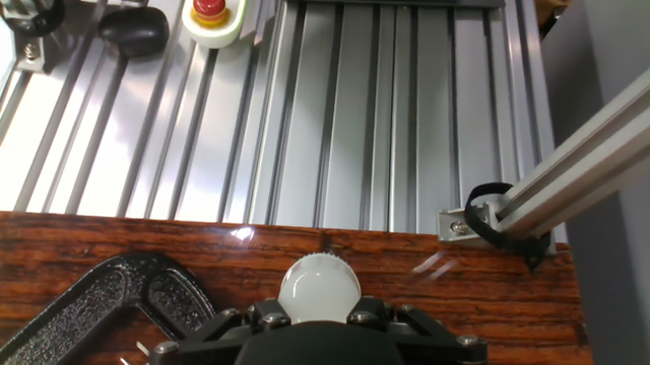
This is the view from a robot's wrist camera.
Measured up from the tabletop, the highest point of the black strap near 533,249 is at 0.040 meters.
